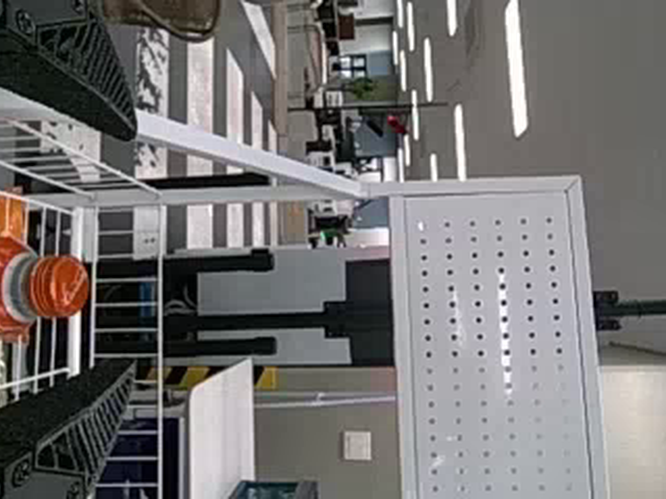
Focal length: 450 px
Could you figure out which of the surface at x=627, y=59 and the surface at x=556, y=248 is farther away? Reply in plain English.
The surface at x=627, y=59, it's more distant.
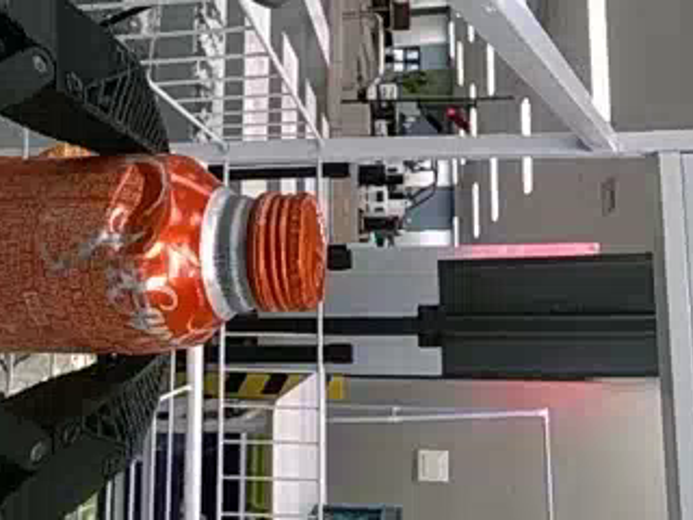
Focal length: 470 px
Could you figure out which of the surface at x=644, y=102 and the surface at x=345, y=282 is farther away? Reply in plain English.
The surface at x=644, y=102, it's more distant.
